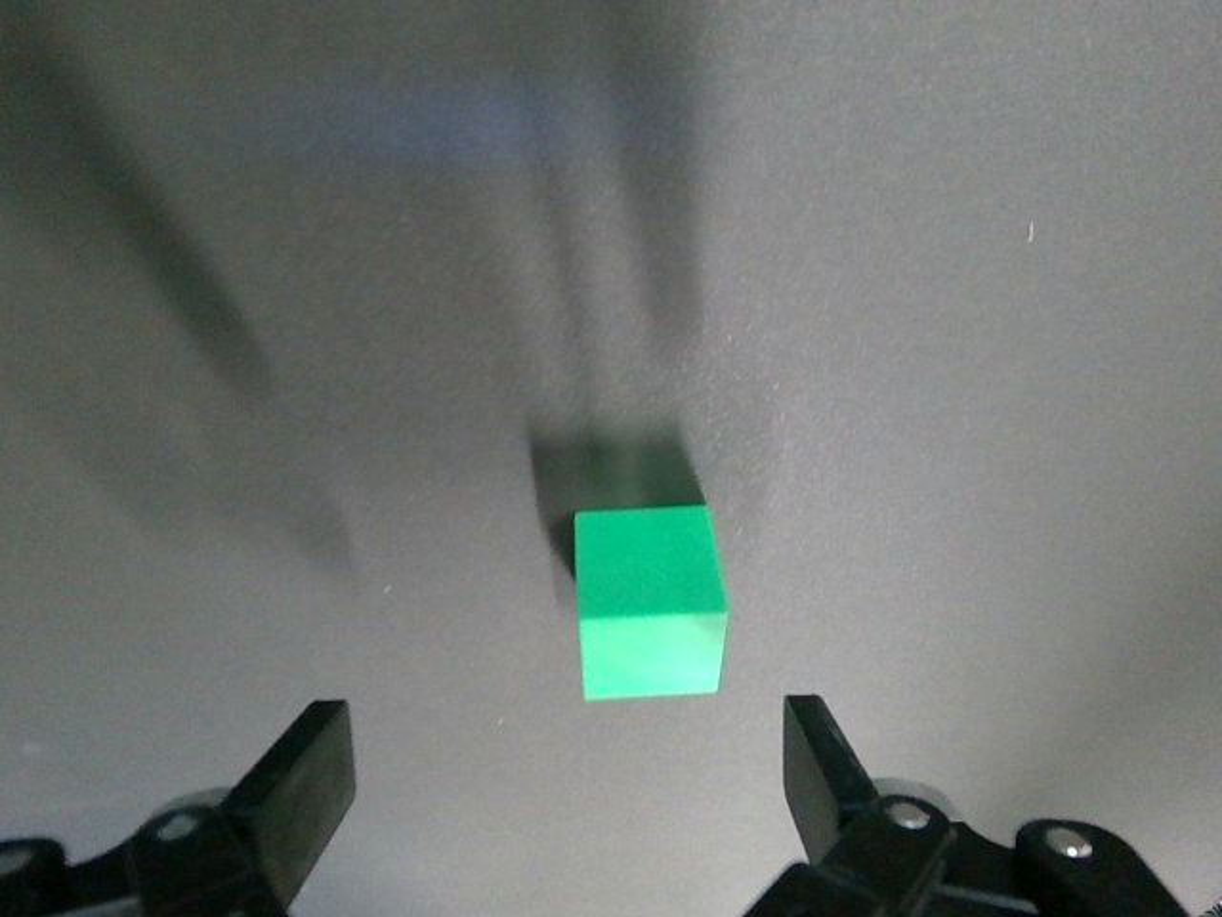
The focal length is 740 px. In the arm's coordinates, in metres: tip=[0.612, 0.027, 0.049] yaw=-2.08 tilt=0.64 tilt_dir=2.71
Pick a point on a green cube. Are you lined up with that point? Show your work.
Green cube: pixel (652, 593)
Going straight down, the gripper lands at: (565, 562)
Error right in the picture: about 0.021 m
Error up in the picture: about 0.018 m (measured parallel to the ground, though from here the point appears below the landing spot)
Picture right, in the arm's axes = (cos(yaw), sin(yaw)) = (cos(-2.08), sin(-2.08)) = (-0.487, -0.873)
Picture up, in the arm's axes = (-sin(yaw), cos(yaw)) = (0.873, -0.487)
Move = error right * picture right + error up * picture up = 0.021 * (-0.487, -0.873) + 0.018 * (0.873, -0.487) = (0.005, -0.027) m
Goal = tip + move = (0.612, 0.027) + (0.005, -0.027) = (0.617, 0.000) m
Length of the move = sqrt(0.005^2 + (-0.027)^2) = 0.027 m
Lined up (within 0.02 m)? 0.027 >= 0.02, so no
